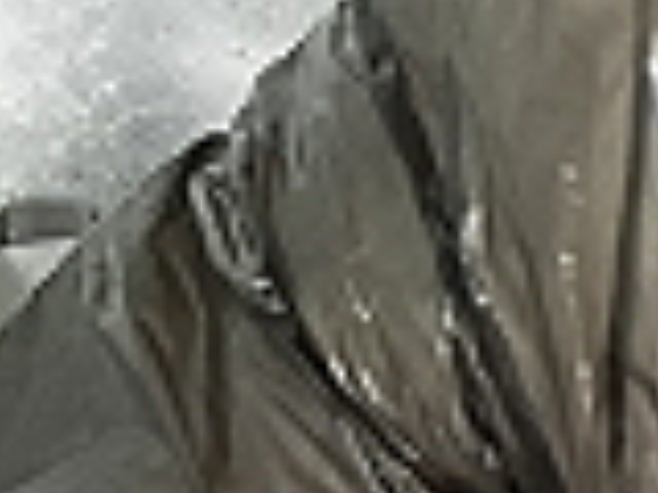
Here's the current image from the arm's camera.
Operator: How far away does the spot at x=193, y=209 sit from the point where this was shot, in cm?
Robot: 16
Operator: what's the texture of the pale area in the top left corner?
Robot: mottled, speckled light grey
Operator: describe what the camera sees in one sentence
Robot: A blurry close-up of creased, shiny grey-brown material, possibly fabric or plastic, against a pale speckled background at the top left.
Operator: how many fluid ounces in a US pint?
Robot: 16 fl oz
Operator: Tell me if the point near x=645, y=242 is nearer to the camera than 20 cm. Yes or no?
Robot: Yes.
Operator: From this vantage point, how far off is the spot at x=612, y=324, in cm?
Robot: 11
